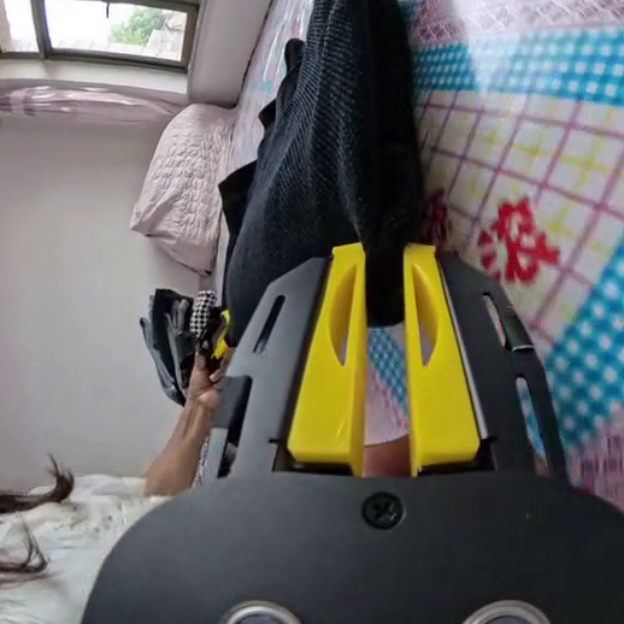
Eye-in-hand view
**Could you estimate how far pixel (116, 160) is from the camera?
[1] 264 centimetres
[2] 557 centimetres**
1

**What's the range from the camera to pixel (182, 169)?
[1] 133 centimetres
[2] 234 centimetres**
2

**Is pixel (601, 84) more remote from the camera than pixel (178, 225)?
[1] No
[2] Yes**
1

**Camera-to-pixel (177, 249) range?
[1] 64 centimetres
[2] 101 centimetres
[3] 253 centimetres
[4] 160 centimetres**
3

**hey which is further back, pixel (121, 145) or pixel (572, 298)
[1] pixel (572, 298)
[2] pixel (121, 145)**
2

